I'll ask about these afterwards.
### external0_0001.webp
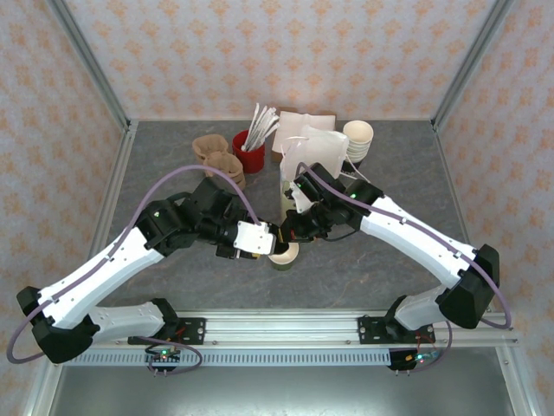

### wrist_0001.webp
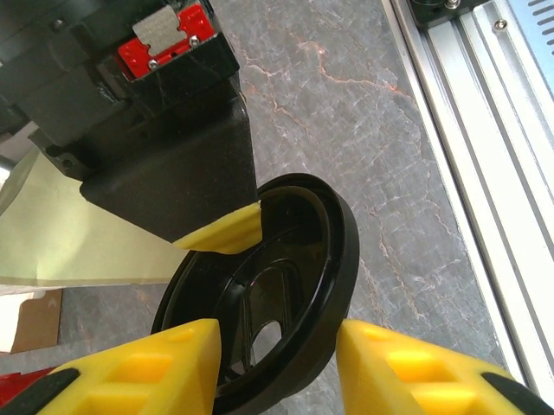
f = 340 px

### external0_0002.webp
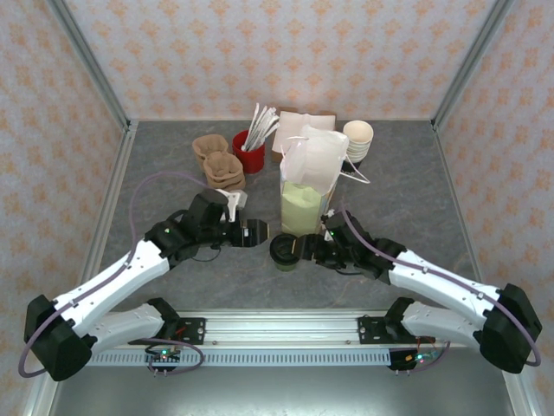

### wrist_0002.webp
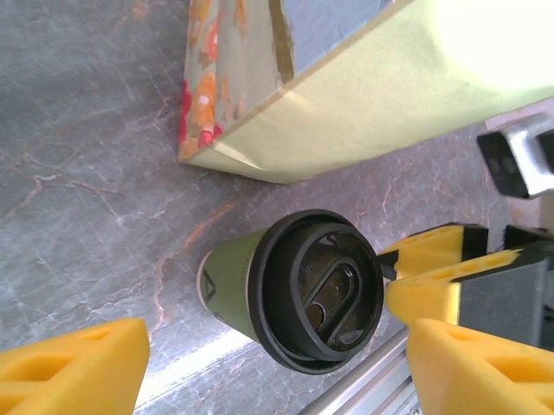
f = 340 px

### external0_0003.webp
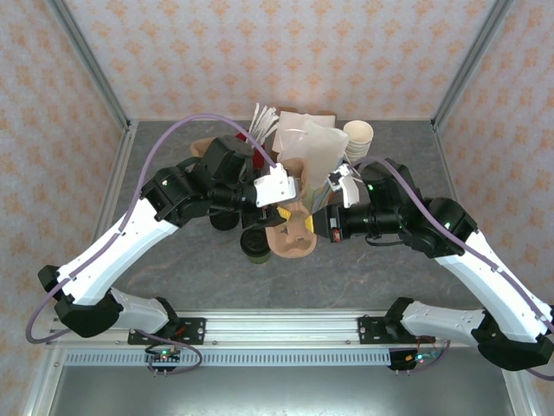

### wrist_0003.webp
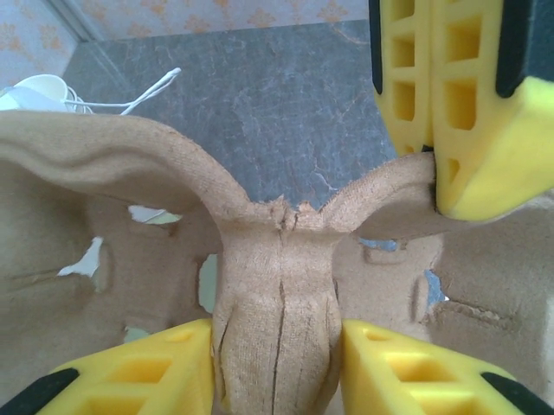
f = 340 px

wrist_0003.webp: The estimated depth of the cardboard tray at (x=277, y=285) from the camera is 3 inches.
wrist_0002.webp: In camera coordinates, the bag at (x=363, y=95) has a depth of 6 inches.
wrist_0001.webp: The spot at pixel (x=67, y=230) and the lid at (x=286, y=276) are 5 inches apart.
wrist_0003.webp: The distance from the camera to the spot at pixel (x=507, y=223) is 4 inches.
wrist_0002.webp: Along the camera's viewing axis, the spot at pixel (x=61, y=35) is 9 inches out.
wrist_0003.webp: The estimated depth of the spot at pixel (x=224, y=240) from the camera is 3 inches.
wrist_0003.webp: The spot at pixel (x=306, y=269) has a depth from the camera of 3 inches.
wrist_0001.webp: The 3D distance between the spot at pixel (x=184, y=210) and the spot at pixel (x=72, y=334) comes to 17 inches.
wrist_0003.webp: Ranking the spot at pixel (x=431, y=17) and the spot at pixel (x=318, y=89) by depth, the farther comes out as the spot at pixel (x=318, y=89).
